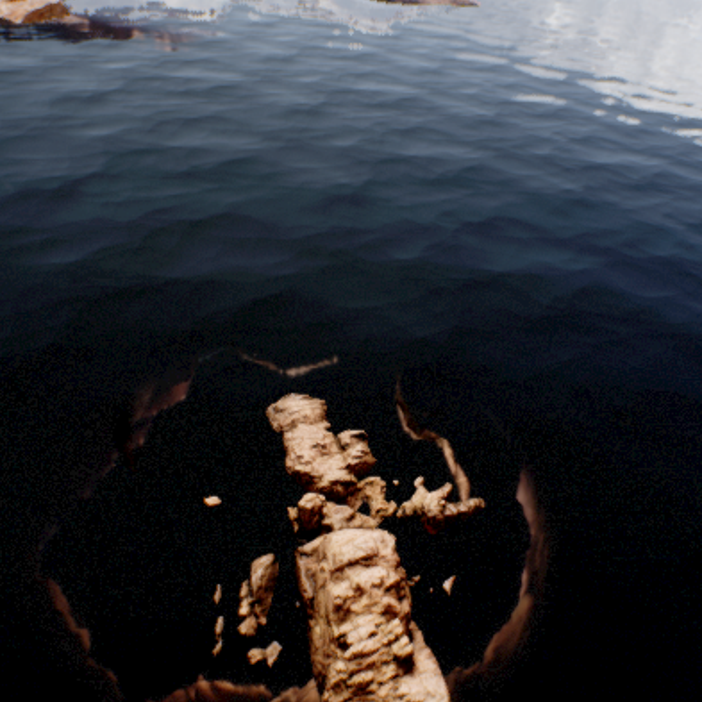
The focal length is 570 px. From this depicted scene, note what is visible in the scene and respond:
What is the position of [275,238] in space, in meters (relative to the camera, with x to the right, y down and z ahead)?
(-4.74, -7.12, 37.52)

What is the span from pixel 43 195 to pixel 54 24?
162 feet

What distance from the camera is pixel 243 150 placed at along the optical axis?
4870cm

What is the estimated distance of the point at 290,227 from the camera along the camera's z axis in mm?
38894

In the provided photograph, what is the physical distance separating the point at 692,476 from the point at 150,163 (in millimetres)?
41165

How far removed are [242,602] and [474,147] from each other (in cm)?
4982

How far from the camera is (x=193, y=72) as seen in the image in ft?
214

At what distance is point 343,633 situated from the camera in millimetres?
15521

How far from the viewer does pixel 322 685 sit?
15.8 metres

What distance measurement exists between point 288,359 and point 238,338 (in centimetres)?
293

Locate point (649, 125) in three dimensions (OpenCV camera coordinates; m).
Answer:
(36.50, -27.33, 70.07)

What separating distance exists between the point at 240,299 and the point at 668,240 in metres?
33.6

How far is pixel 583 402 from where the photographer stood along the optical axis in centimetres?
2751

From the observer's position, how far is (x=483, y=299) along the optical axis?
34.2 m

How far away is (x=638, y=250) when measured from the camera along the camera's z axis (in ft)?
137

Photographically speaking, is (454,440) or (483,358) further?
(483,358)

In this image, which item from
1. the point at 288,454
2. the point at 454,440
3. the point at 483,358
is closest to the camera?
the point at 288,454

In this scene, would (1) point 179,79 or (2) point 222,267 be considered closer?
(2) point 222,267

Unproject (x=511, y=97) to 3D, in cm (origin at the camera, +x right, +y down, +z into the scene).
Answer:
(2026, -3158, 7299)

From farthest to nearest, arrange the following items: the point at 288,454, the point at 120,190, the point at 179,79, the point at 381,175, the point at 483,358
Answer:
1. the point at 179,79
2. the point at 381,175
3. the point at 120,190
4. the point at 483,358
5. the point at 288,454

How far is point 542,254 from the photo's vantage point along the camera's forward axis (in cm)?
3975

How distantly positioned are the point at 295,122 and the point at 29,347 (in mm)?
37336

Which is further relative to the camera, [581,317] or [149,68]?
[149,68]
